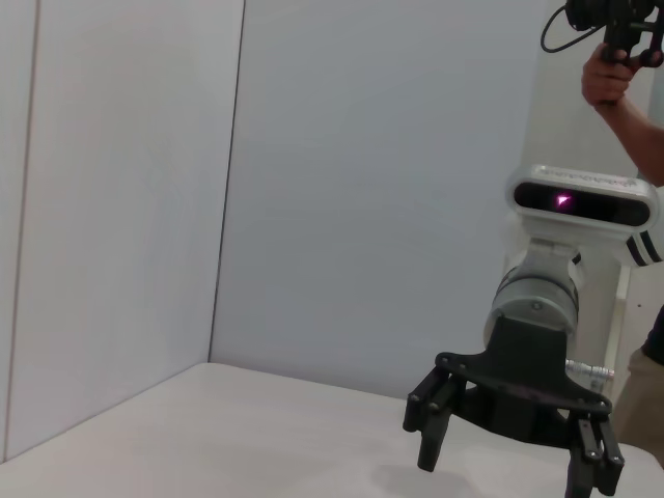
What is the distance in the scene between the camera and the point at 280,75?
0.876 meters

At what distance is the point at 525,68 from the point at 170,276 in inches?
20.44

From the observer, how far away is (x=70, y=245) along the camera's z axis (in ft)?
1.872

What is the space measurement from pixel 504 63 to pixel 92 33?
1.665ft

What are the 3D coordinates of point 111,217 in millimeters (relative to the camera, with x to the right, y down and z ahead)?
(-211, -34, 628)

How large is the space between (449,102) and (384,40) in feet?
0.394

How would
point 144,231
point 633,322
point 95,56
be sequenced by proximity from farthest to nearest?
point 633,322 → point 144,231 → point 95,56

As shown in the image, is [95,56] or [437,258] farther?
[437,258]

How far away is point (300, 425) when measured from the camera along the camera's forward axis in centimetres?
69.6

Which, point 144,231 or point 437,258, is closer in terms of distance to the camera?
point 144,231

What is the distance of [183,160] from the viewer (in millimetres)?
758

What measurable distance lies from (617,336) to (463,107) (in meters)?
1.313

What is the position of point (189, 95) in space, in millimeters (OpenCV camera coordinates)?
(-161, -186, 756)

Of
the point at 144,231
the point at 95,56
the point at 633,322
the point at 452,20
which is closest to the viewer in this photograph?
the point at 95,56

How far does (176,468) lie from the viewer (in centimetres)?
56.3

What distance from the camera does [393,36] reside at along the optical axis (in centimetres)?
84.3

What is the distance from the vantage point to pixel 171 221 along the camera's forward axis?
75.1 cm

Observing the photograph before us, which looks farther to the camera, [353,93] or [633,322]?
[633,322]

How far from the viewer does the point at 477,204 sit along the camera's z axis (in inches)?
32.78

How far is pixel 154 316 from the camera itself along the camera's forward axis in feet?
2.418

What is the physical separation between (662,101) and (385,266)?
1.476 meters

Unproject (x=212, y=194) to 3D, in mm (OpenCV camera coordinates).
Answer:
(-152, -77, 851)

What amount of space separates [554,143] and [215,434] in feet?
4.106
